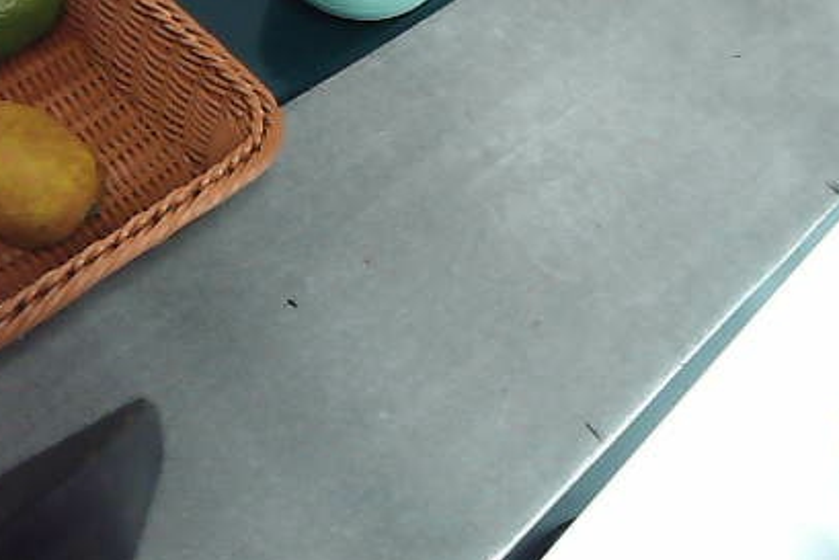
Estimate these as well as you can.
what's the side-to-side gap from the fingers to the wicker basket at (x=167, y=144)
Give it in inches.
left: 6.9 in
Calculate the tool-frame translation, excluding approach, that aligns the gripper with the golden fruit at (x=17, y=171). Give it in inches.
left: 8.4 in, down: 2.4 in
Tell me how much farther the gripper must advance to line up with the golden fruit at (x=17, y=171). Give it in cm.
around 27.8 cm
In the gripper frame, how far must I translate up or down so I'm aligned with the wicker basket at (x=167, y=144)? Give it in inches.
down: 2.8 in
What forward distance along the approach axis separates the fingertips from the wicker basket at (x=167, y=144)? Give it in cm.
around 34.9 cm
